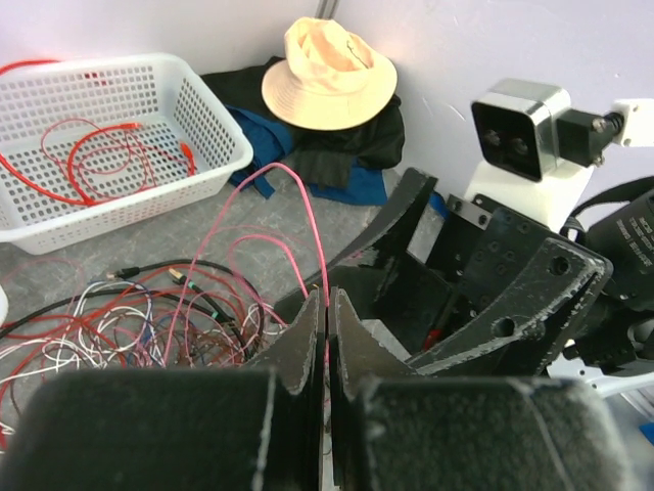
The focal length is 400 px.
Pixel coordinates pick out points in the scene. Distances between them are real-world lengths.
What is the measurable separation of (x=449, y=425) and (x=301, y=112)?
71.4 cm

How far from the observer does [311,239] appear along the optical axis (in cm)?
68.5

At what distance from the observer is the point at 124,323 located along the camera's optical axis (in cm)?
50.3

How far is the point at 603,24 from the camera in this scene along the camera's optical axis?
22.27 inches

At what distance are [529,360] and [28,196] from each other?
643 mm

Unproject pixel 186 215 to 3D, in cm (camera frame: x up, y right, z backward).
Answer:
(4.9, -23.0, -62.7)

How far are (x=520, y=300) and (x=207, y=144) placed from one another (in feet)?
1.956

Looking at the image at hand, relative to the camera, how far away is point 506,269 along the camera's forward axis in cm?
19.3

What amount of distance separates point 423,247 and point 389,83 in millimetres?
323

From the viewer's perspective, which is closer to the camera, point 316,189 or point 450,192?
point 316,189

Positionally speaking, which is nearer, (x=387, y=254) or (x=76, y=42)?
(x=387, y=254)

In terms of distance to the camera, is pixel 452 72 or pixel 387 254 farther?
pixel 452 72

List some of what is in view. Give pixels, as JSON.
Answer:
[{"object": "thin pink cable", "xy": [307, 205]}]

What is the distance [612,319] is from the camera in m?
0.248

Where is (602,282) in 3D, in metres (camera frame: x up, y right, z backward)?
(-0.014, 0.108, -0.159)

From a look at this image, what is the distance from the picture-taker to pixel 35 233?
42.8cm

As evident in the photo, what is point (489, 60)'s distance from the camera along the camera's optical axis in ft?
2.253

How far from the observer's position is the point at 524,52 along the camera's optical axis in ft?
2.121
